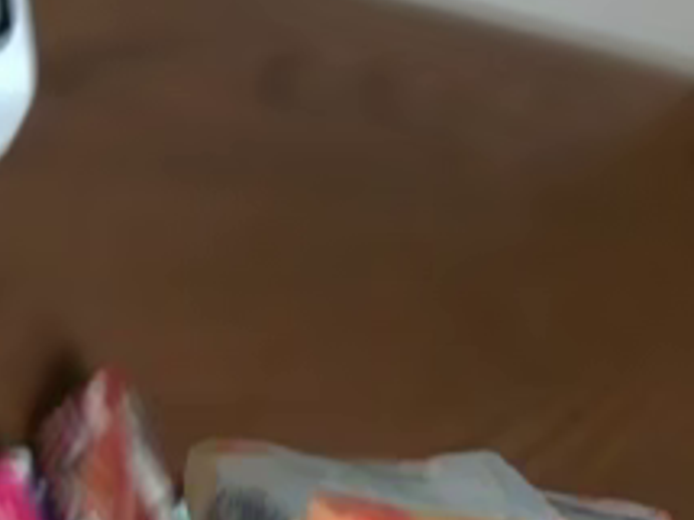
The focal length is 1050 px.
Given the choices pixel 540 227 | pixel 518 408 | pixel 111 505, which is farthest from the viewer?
pixel 540 227

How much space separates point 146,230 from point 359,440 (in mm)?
154

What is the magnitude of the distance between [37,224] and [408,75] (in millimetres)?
307

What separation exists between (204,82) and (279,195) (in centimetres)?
7.4

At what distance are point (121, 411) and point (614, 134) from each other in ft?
1.837

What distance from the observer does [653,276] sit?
2.641ft

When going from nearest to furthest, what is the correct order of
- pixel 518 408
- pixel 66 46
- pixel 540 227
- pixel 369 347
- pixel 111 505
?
pixel 111 505 → pixel 66 46 → pixel 369 347 → pixel 518 408 → pixel 540 227

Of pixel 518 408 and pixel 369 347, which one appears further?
pixel 518 408

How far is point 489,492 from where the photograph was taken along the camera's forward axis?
8.5 cm

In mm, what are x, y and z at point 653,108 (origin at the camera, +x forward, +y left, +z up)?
(920, -268, 131)

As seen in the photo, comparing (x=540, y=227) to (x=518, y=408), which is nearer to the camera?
(x=518, y=408)

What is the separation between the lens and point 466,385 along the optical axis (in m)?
0.619

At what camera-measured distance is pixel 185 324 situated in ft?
1.677

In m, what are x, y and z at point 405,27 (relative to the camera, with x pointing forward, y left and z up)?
(0.727, -0.040, 0.156)

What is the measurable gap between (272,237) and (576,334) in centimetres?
24.7

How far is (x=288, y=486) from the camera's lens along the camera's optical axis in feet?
0.270

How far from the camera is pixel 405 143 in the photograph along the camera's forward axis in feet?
2.215

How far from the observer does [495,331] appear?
655mm

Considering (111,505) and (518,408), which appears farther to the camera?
(518,408)

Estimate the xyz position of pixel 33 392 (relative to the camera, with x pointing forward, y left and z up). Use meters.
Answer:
(0.448, 0.133, -0.057)

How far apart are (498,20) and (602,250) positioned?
0.629 ft

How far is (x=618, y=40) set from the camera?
0.901m

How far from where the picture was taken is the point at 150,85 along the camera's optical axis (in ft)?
1.841
